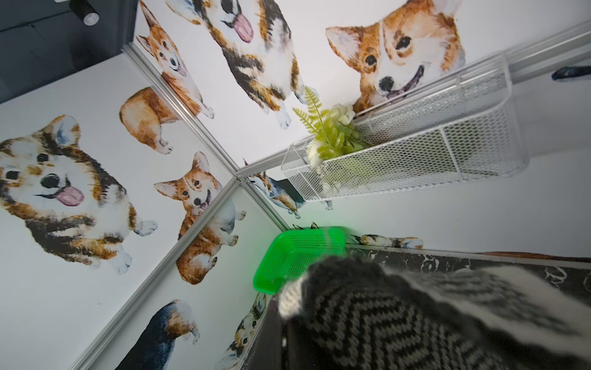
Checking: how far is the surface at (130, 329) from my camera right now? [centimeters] 59.7 cm from the camera.
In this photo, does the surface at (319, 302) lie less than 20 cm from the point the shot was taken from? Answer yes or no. Yes.
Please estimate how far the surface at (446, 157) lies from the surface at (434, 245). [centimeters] Roughly 40.6 cm.
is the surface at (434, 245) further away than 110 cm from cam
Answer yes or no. No.
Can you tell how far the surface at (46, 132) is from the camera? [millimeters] The surface at (46, 132) sits about 542 mm away.
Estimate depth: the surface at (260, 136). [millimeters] Maybe 672 mm.
